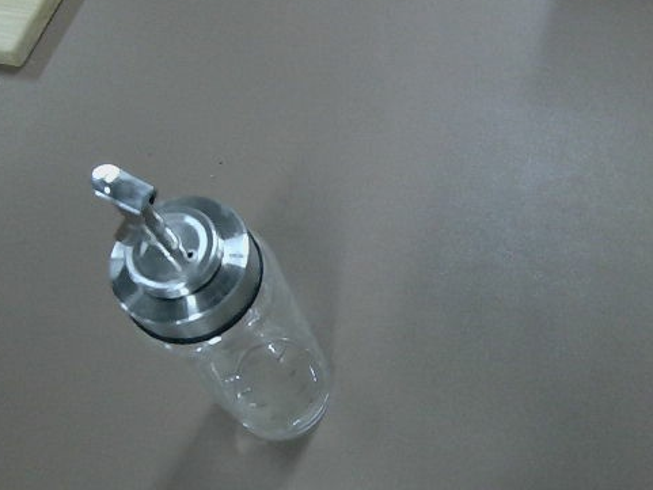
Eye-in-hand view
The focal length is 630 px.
Does the spot at pixel (88, 197) sit beyond the 10 inches mark from the camera?

Yes.

Can you tell how far the spot at pixel (364, 53) is from the camera? (in inches)

18.2 inches.

what depth is the spot at pixel (303, 196) at
(in inches)

16.4 inches.

Okay, the spot at pixel (378, 21) versus the spot at pixel (592, 319): which one's closer to the camera?

The spot at pixel (592, 319).

the camera and the spot at pixel (509, 128) more than 8 inches apart?

Yes.

Is the separation between the spot at pixel (535, 7) and the camera under 8.6 inches?

No.

How far are the spot at pixel (88, 197) and the spot at pixel (378, 21) from each other? (in inches)

9.7 inches.

